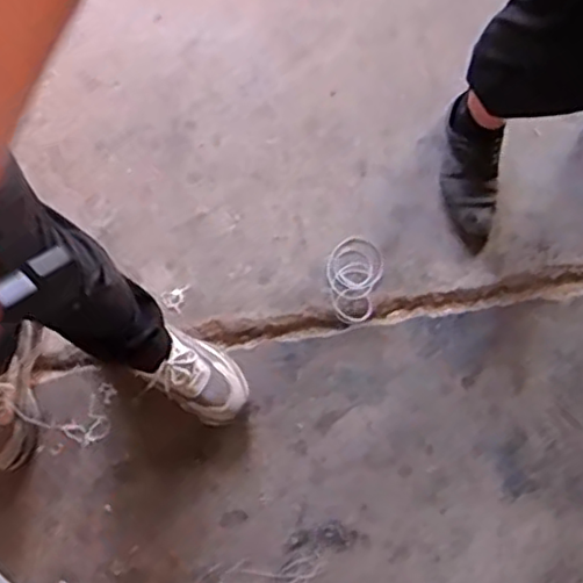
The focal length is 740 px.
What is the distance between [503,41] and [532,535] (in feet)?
2.63

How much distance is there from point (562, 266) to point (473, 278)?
16.8 cm

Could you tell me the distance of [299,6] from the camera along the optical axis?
1481mm

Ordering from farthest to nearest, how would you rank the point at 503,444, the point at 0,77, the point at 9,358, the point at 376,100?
the point at 376,100, the point at 503,444, the point at 9,358, the point at 0,77

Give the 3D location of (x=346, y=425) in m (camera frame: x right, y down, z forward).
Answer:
(0.096, 0.233, 1.290)

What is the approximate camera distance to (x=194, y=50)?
141.3 cm

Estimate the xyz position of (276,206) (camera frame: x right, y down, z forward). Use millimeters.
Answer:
(-26, -155, 1333)

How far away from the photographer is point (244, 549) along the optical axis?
1.20m

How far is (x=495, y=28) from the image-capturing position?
1038 mm

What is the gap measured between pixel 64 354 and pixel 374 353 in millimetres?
537

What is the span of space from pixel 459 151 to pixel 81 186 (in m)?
0.69

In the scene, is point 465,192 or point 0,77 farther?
point 465,192

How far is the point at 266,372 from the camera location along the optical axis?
130.9 cm

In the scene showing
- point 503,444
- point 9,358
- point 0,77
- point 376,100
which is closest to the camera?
point 0,77

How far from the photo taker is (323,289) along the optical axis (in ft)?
4.29

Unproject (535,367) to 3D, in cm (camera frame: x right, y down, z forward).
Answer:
(43.5, 13.5, 131.3)

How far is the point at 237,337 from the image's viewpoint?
4.210 feet

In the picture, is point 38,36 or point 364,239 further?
point 364,239

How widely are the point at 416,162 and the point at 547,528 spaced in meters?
0.68

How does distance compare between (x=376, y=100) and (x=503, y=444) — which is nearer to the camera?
(x=503, y=444)

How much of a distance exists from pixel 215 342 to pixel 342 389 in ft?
0.79

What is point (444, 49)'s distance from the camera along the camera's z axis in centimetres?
144.6

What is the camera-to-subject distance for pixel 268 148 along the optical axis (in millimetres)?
1364
